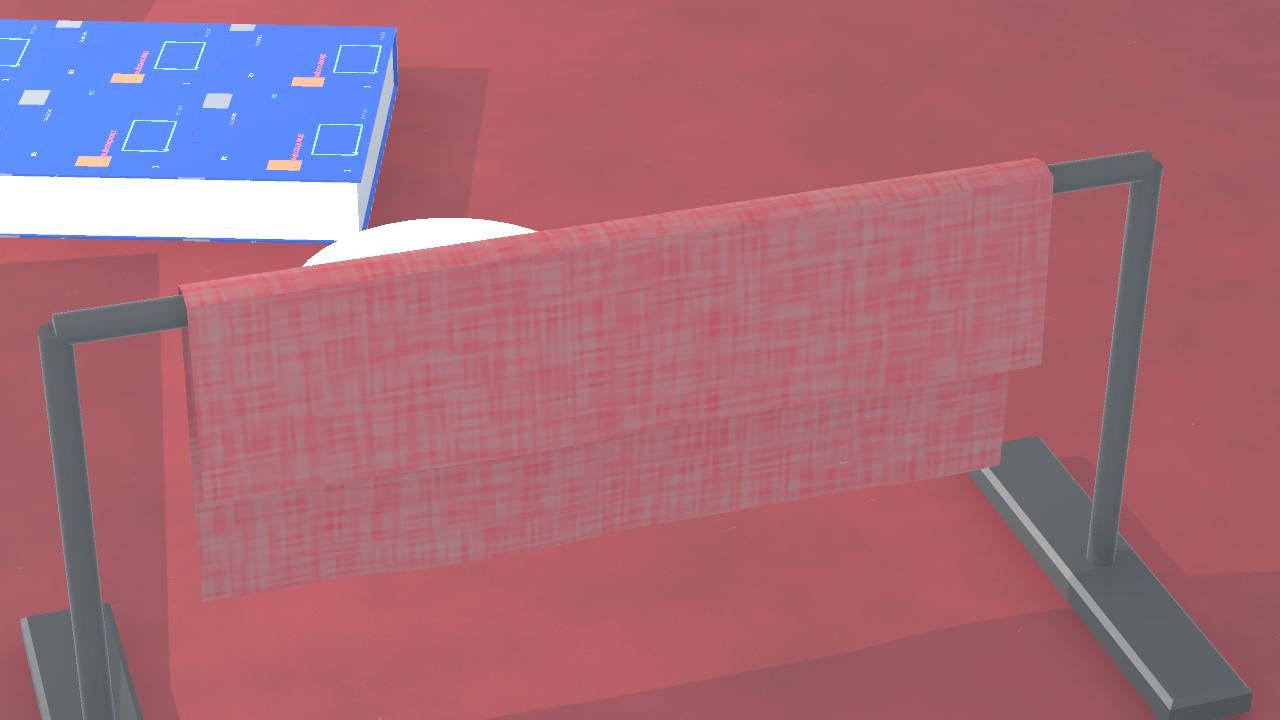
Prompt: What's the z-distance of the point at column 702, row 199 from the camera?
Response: 1.20 meters

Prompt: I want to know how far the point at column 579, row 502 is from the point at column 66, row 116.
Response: 0.42 meters

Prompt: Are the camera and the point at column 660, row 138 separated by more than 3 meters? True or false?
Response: False

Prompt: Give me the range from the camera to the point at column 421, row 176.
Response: 1.22 meters

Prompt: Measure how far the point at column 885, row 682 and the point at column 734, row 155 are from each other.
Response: 0.38 meters

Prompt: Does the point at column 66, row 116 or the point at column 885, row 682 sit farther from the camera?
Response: The point at column 66, row 116

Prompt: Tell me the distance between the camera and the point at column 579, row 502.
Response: 0.89 meters

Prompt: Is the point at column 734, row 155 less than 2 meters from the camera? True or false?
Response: True

